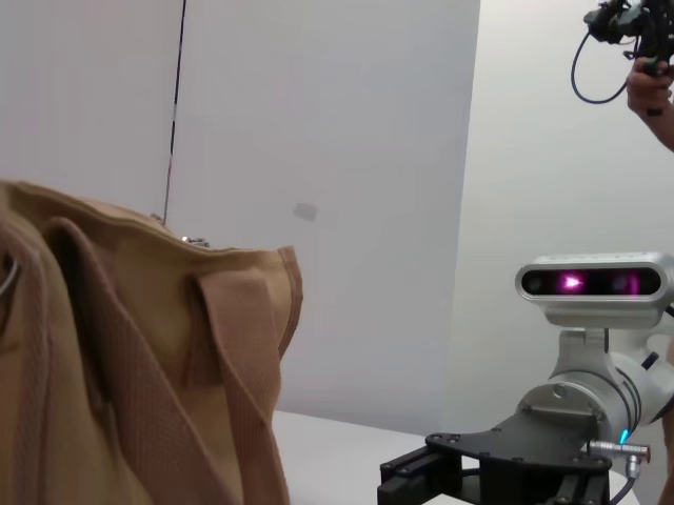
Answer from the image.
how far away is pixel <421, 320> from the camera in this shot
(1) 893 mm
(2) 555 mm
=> 1
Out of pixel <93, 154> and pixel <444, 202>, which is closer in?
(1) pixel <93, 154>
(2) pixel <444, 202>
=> 1
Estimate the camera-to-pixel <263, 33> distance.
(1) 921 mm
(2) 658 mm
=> 1
